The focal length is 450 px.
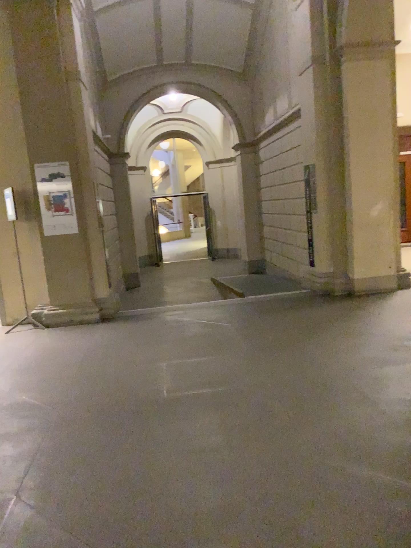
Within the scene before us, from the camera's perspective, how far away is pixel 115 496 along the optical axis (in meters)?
2.29

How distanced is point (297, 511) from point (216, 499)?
0.39 metres

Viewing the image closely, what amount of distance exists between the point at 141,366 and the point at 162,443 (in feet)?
4.57

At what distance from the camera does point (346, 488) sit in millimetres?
2189

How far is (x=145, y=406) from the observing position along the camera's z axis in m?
3.26

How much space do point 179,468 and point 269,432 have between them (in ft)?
2.00

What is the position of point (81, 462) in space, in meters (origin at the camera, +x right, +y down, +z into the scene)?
(-0.71, 1.12, 2.61)

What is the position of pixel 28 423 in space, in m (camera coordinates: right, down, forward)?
(-1.23, 1.08, 3.15)

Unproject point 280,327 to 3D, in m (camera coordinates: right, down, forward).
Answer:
(0.82, 0.64, 4.90)

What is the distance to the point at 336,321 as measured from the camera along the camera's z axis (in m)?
4.97

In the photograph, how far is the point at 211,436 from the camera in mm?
2777

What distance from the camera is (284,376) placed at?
3.59 m

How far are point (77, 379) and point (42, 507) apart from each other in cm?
170

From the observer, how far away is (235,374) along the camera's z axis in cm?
372

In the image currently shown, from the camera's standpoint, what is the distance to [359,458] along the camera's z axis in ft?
7.93

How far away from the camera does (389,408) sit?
114 inches
